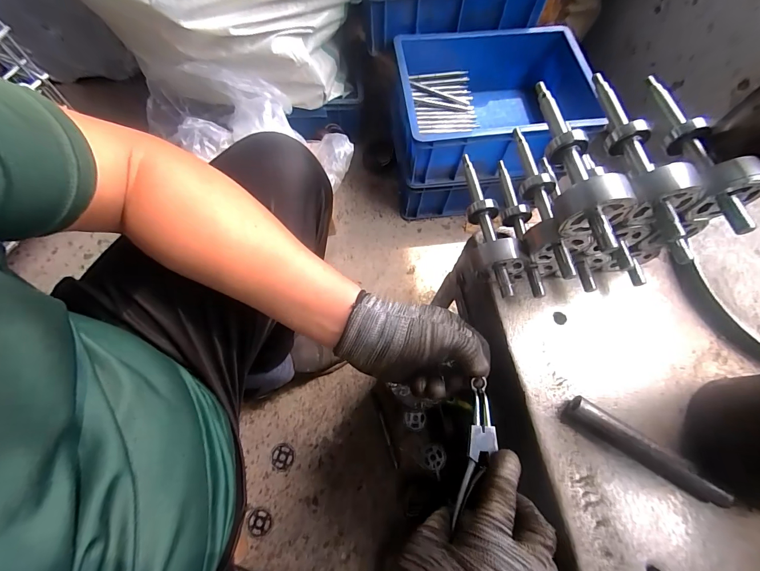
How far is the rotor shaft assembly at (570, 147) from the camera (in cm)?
27.7
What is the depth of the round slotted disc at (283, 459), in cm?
71.3
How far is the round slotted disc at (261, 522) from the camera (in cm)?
67.0
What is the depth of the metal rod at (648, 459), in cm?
32.0
